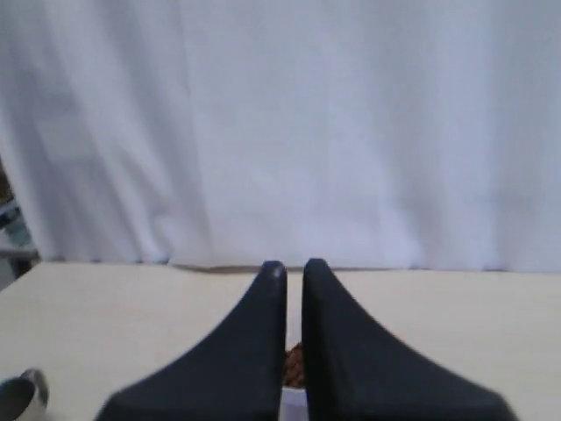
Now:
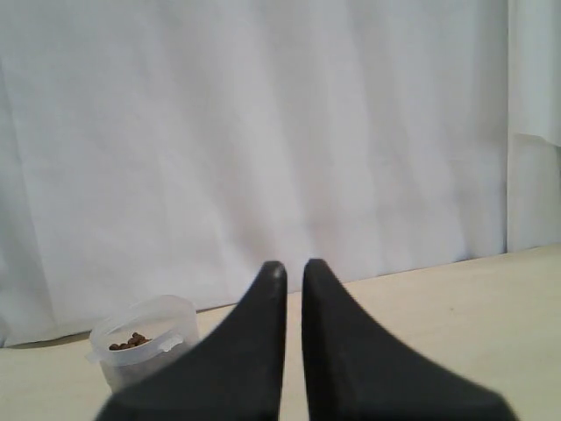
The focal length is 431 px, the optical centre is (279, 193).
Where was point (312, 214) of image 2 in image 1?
[504, 189]
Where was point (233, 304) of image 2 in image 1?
[387, 270]
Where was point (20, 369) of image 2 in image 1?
[181, 292]
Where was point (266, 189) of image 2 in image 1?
[450, 153]
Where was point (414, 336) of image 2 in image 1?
out of view
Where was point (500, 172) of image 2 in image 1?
out of view
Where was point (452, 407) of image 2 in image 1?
on the gripper
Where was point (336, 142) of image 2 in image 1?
out of view
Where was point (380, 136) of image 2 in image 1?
out of view
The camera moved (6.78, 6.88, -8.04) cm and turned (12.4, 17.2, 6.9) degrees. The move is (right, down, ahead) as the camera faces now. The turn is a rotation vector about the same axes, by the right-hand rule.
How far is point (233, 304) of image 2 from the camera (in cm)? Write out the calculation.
Match in image 1: (387, 270)
Lens distortion: small
Corrected for the turn = (387, 270) rotated by (-12.4, -17.2, -6.9) degrees = (272, 361)
Disparity in y = 361 − 304 = 57 px
Pixels from centre = 361 − 193 = 168 px
Depth = (focal length × move down − pixels from centre × move ahead) ÷ disparity = (431 × 6.88 − 168 × (-8.04)) ÷ 57 = (2965.28 − (-1350.72)) ÷ 57 = 4316 ÷ 57 = 75.7 cm
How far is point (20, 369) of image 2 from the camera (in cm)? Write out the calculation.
Match in image 1: (181, 292)
Lens distortion: small
Corrected for the turn = (181, 292) rotated by (-12.4, -17.2, -6.9) degrees = (36, 441)
Disparity in y = 441 − 369 = 72 px
Pixels from centre = 441 − 193 = 248 px
Depth = (focal length × move down − pixels from centre × move ahead) ÷ disparity = (431 × 6.88 − 248 × (-8.04)) ÷ 72 = (2965.28 − (-1993.92)) ÷ 72 = 4959.2 ÷ 72 = 68.9 cm
